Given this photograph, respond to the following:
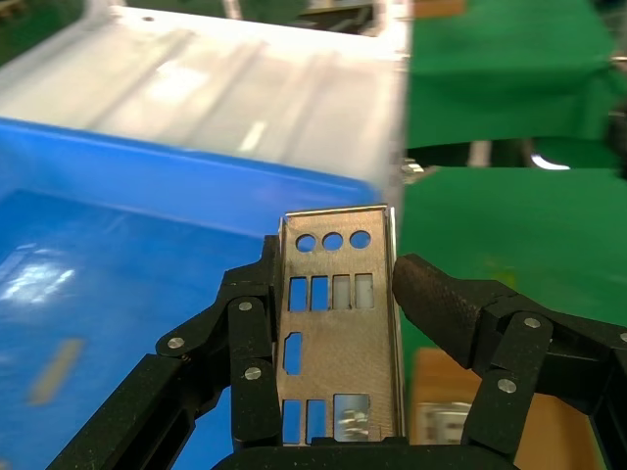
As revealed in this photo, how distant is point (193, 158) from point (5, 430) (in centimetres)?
21.6

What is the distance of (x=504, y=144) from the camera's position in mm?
1388

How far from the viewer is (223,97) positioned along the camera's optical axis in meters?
0.547

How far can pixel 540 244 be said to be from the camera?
2.281 ft

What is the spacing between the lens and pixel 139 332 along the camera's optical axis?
302mm

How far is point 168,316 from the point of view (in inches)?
12.30

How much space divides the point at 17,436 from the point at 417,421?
0.417 meters

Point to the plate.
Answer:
(339, 334)

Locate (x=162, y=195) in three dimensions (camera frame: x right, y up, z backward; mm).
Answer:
(-129, 34, -360)

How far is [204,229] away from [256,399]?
0.299 metres

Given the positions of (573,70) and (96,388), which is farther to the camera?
(573,70)

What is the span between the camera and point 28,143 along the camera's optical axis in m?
0.355

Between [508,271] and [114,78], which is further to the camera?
[508,271]

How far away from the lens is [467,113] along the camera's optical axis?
1.303 meters

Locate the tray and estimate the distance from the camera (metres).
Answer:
(35, 246), 0.349 metres

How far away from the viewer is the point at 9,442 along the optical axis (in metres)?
0.245

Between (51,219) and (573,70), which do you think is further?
(573,70)

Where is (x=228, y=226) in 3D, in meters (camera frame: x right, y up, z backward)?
(-0.074, 0.007, -0.369)

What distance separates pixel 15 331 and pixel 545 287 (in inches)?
25.68
